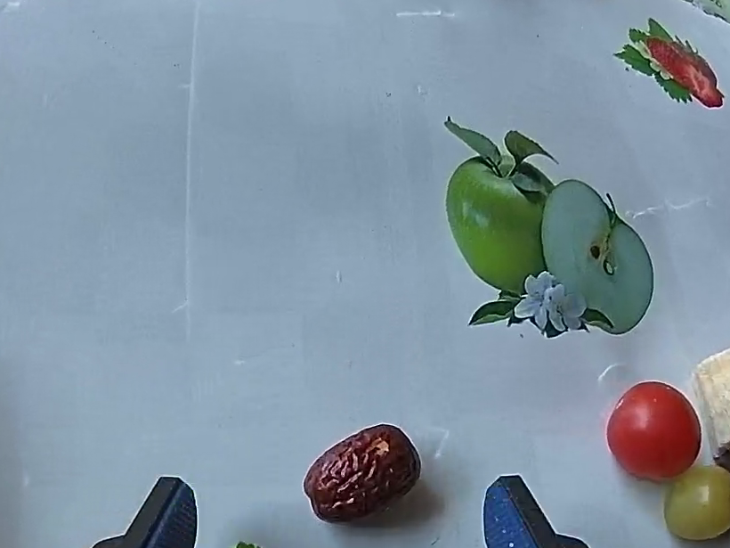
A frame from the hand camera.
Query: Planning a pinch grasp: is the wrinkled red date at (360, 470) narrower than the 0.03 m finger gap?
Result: yes
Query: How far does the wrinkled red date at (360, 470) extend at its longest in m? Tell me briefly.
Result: around 0.029 m
